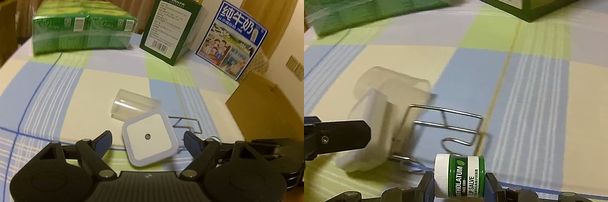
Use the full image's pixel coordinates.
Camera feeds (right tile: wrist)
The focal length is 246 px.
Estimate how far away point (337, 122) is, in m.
0.13
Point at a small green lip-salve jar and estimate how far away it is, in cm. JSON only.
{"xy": [459, 175], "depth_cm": 13.6}
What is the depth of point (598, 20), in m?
0.34
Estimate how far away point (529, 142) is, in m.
0.21
